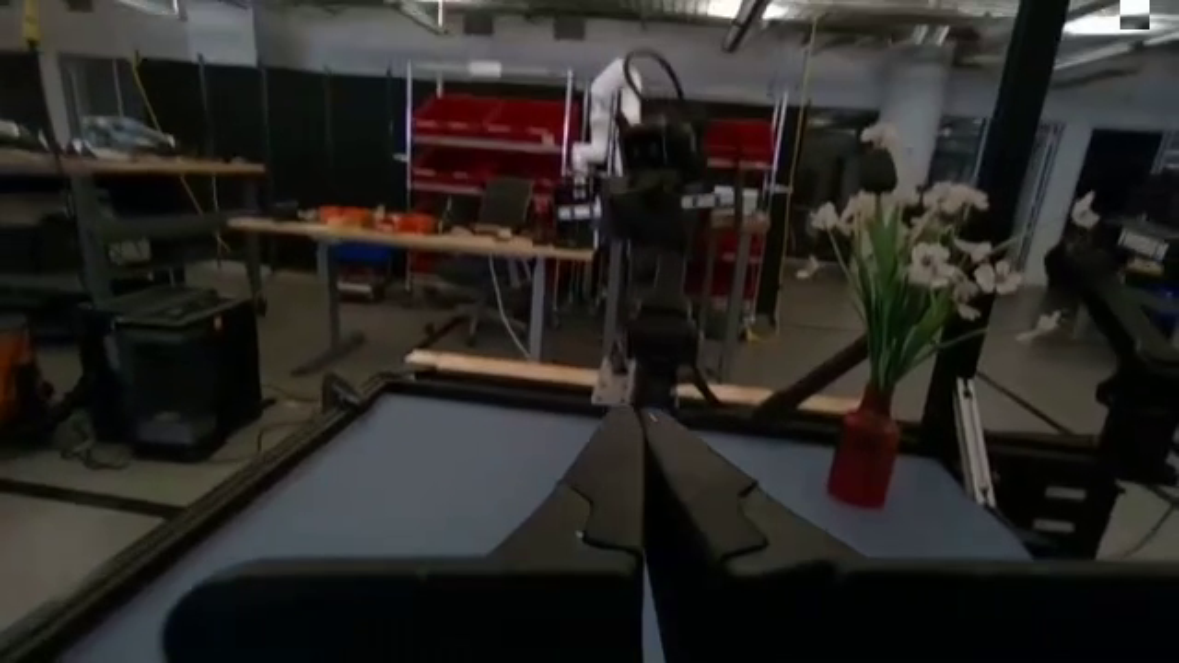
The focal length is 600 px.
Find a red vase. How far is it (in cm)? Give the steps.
Pixel: (863, 459)
Edges: (852, 503), (882, 393)
Span in pixels = √((882 − 852)² + (503 − 393)²) = 114 px
Physical span ≈ 12.0 cm
Depth = focal length × physical span ÷ span in pixels = 600 × 12.0 ÷ 114 = 63.2 cm
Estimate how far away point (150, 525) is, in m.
1.792
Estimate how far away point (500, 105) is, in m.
4.035
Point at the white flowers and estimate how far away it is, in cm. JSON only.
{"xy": [925, 262], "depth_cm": 49.6}
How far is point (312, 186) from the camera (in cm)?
416.0
